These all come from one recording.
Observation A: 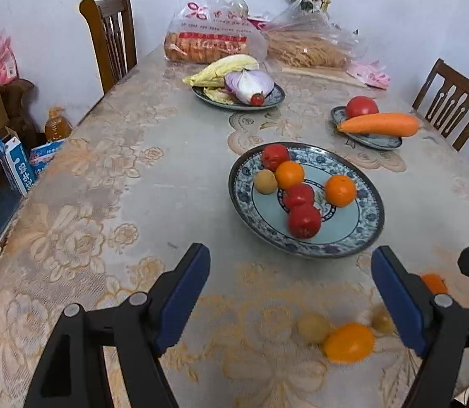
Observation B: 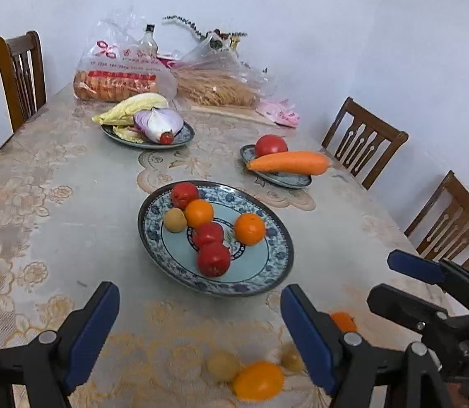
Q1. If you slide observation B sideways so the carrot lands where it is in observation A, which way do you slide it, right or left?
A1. Right

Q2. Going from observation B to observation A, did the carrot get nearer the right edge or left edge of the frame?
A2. Right edge

